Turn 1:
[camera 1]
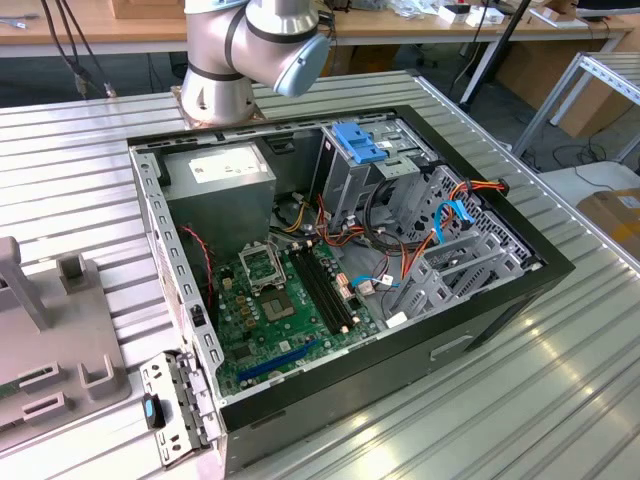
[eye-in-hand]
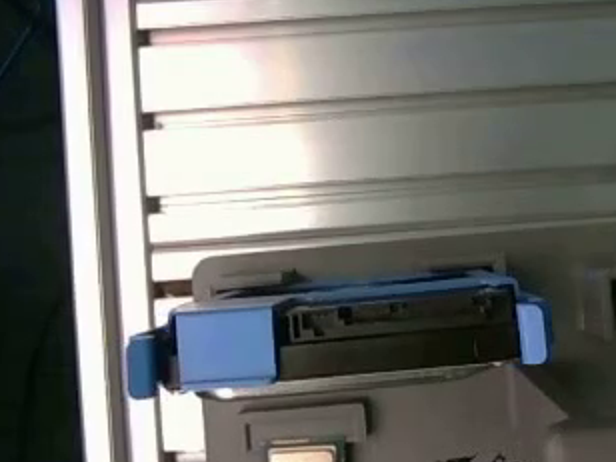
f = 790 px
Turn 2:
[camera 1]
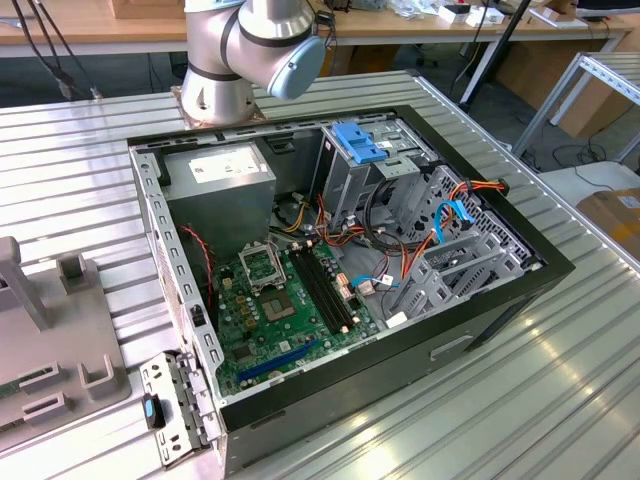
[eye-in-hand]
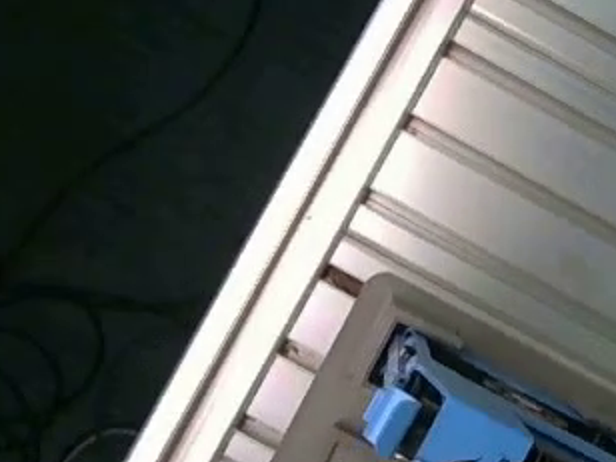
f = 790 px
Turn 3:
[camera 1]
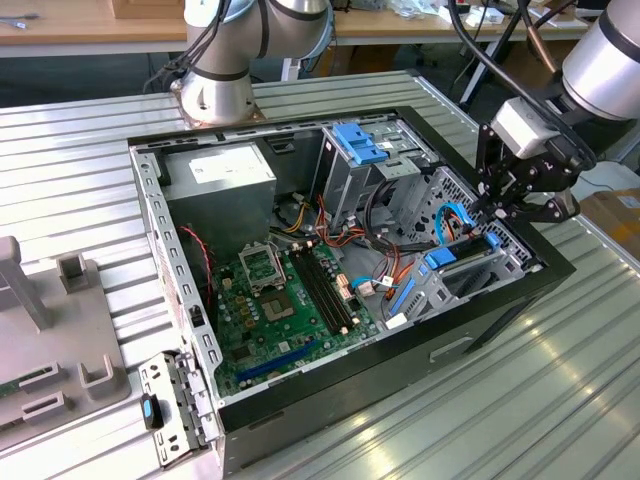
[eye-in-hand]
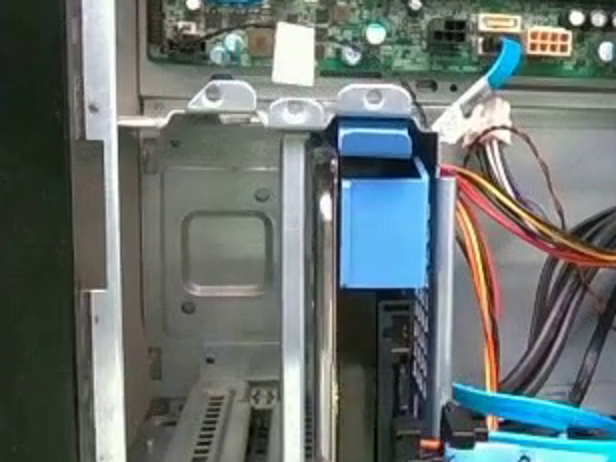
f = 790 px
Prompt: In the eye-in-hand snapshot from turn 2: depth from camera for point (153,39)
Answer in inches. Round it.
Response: 48 in.

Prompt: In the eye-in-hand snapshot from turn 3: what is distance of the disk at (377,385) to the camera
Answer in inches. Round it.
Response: 8 in.

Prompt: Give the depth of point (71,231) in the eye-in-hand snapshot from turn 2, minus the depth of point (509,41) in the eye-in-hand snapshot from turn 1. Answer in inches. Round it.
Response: 34 in.

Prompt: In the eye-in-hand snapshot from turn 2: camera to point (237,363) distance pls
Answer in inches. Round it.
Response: 15 in.

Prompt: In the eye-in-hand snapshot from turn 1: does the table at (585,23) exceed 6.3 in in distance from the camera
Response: Yes.

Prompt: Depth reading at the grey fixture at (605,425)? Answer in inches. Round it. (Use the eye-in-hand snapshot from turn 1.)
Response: 9 in.

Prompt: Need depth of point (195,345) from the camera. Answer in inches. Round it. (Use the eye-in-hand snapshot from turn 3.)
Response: 14 in.

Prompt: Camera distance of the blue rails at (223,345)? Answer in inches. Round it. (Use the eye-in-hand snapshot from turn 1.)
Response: 9 in.

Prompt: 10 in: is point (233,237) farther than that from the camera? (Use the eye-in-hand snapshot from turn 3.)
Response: Yes.

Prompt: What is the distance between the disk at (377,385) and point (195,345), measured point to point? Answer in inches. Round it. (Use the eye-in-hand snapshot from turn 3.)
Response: 7 in.

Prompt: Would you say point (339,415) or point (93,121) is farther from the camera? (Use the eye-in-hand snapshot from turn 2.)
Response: Point (93,121).

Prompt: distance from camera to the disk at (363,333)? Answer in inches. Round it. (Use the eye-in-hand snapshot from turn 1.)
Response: 9 in.

